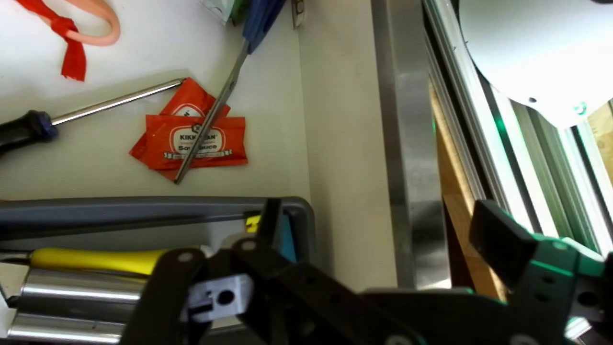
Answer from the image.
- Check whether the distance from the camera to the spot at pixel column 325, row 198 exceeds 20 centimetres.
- Yes.
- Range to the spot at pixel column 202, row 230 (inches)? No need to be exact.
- About 11 inches.
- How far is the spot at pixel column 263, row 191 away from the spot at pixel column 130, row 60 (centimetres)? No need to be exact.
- About 15 centimetres.
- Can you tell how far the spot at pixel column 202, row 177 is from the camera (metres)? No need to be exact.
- About 0.28 metres.
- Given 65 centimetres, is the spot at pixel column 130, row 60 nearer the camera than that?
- Yes.
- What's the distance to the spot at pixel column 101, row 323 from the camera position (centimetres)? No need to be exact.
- About 23 centimetres.
